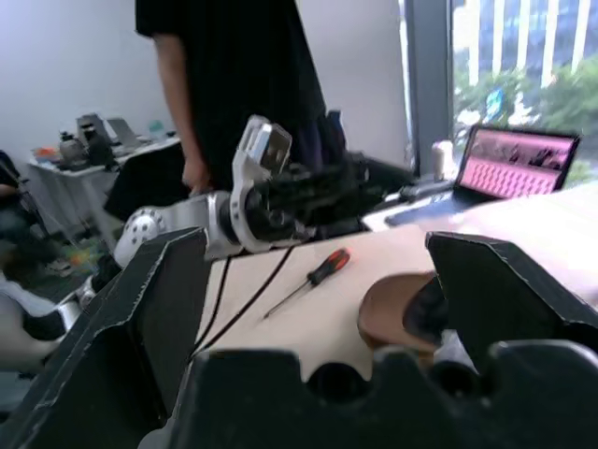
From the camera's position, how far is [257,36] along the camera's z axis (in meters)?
0.90

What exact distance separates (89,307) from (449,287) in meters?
0.08

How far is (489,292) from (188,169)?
938 mm

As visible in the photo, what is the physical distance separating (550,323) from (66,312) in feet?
1.49

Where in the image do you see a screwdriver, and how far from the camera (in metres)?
(314,277), 0.569 metres

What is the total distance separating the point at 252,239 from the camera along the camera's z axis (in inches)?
12.83

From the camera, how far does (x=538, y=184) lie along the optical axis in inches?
42.50

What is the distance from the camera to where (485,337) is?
77 millimetres

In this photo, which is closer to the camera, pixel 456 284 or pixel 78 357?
pixel 78 357

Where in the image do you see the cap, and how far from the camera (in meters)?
(403, 303), 0.444 meters

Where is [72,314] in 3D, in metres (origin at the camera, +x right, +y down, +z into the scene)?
(-0.244, 0.099, 0.399)

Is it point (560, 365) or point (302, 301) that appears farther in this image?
point (302, 301)

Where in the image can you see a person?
[234,75]

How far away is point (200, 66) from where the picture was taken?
0.90m

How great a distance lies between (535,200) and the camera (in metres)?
0.66

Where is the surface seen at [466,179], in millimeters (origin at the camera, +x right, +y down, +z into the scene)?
(609, -160, 1302)

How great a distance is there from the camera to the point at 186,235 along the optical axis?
0.09 meters

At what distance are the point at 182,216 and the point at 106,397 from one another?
30.7 cm

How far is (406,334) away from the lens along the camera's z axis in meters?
0.40

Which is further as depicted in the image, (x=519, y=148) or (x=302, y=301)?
(x=519, y=148)
